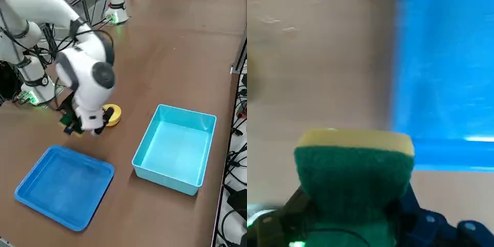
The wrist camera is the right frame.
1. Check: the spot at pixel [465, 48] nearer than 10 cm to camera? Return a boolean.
false
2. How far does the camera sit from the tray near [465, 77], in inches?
roughly 9.5 in
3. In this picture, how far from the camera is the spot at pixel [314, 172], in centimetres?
roughly 10.7 cm
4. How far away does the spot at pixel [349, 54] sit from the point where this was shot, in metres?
roughly 0.230 m
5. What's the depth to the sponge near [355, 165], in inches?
roughly 4.1 in
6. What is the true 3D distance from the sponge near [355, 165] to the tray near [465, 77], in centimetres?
roughly 20.1 cm
